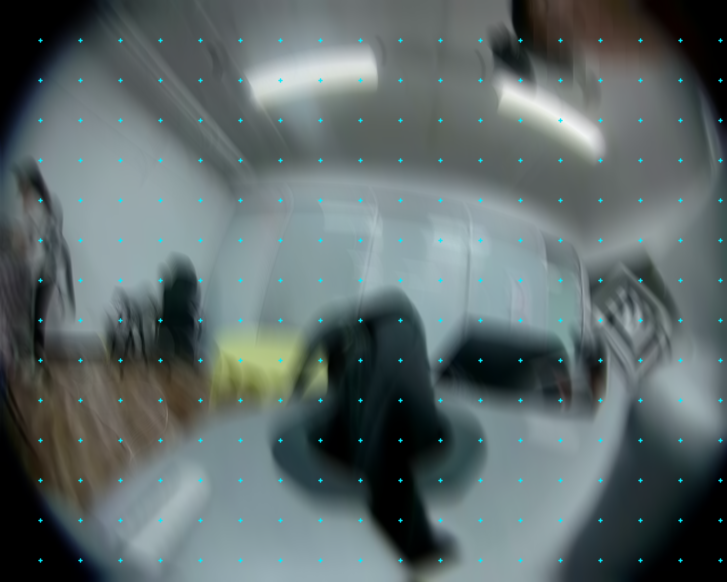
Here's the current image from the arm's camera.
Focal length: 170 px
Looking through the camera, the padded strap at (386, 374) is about 7 cm away.
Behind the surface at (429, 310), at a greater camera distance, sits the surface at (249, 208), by 41 cm.
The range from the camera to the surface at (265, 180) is 213 cm.
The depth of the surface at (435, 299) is 166 cm.
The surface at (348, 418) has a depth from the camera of 7 cm.
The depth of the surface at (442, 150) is 197 cm.
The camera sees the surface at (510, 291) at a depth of 161 cm.
